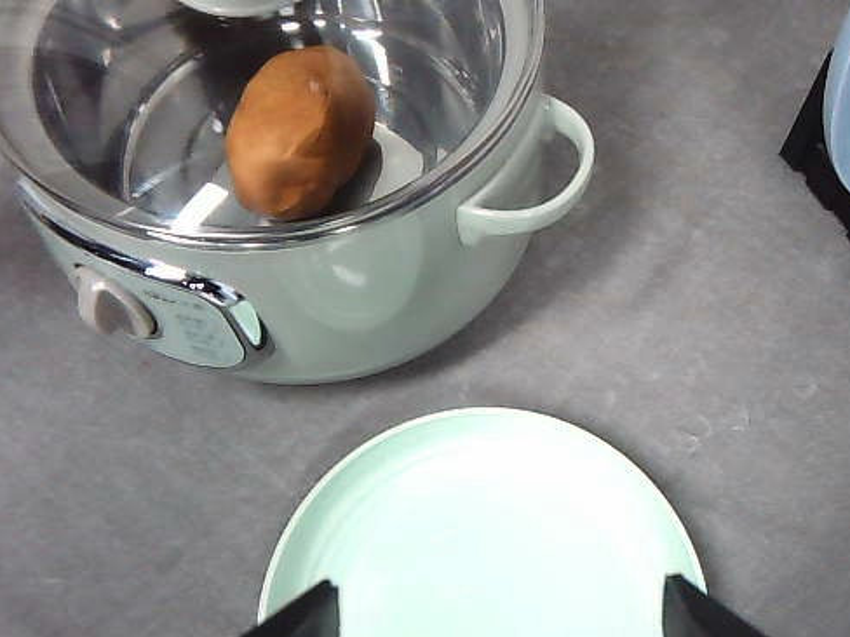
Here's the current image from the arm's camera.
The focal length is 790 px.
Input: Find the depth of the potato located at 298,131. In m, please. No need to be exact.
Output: About 0.36 m from the camera.
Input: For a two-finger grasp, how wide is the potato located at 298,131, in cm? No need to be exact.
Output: Something like 7 cm.
